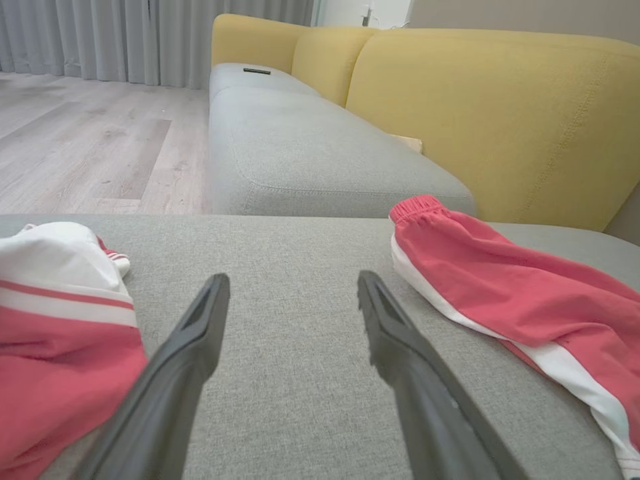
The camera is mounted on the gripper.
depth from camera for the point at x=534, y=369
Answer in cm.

24.8 cm

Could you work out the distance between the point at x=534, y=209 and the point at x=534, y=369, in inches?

23.4 in

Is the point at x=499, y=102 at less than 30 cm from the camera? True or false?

False

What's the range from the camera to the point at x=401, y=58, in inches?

46.7 in

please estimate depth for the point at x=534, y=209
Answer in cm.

73.4 cm

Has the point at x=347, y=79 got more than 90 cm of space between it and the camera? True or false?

True

